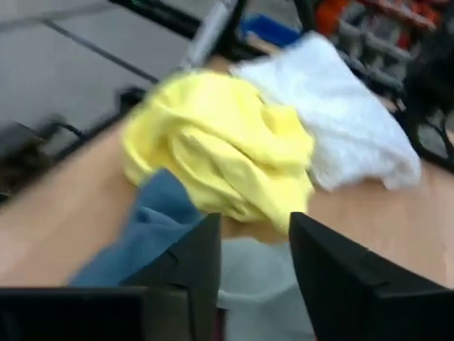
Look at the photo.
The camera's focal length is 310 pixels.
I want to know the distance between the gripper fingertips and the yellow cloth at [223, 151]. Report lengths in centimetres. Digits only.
16.6
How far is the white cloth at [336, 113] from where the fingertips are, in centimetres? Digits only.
33.7
